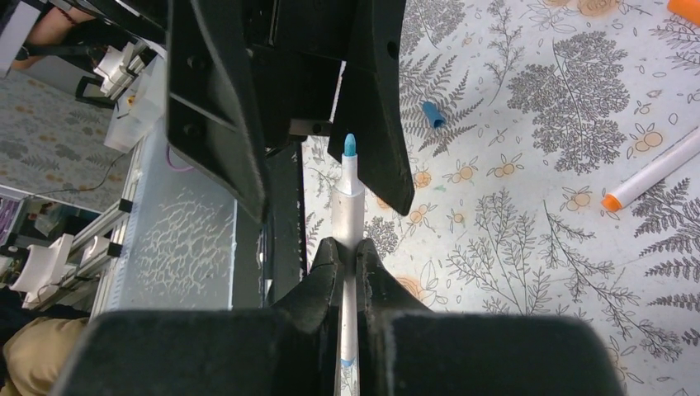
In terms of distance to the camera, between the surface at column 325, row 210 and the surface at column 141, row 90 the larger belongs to the surface at column 141, row 90.
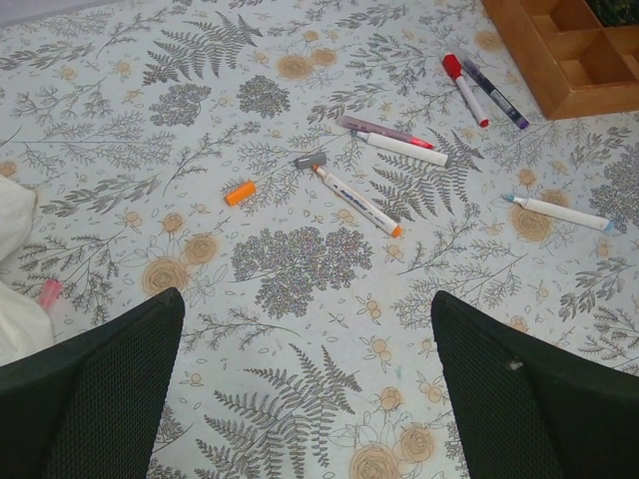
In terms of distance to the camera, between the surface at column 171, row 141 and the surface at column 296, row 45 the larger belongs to the surface at column 296, row 45.
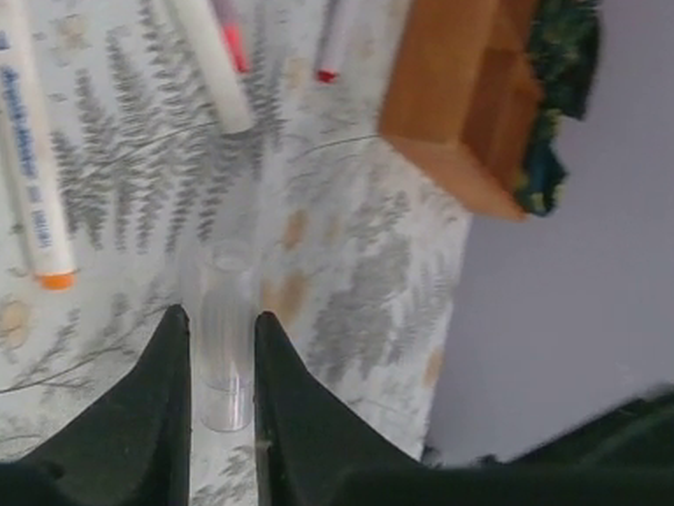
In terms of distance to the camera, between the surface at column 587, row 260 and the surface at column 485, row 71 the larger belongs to the surface at column 587, row 260.
